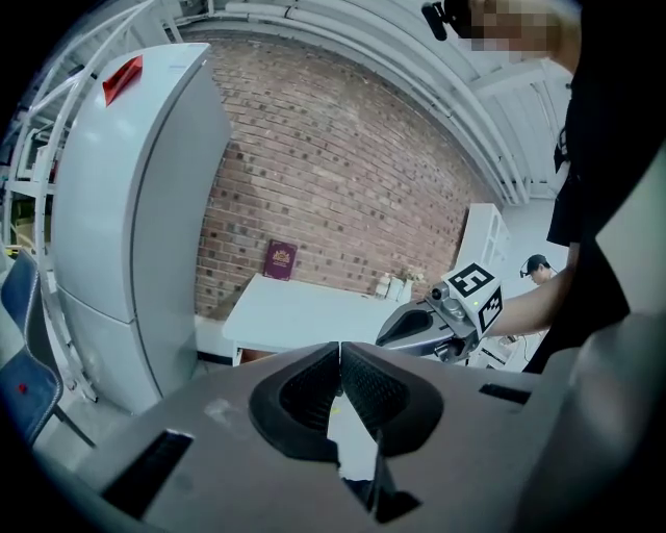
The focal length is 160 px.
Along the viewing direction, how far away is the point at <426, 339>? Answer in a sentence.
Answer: The image puts the point at <426, 339> at a depth of 6.9 in.
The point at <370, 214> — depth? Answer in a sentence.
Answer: The point at <370, 214> has a depth from the camera of 40.9 in.
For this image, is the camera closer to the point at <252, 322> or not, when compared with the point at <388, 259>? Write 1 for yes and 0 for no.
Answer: 1
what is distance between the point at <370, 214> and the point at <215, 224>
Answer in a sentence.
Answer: The real-world distance between the point at <370, 214> and the point at <215, 224> is approximately 37.9 in.
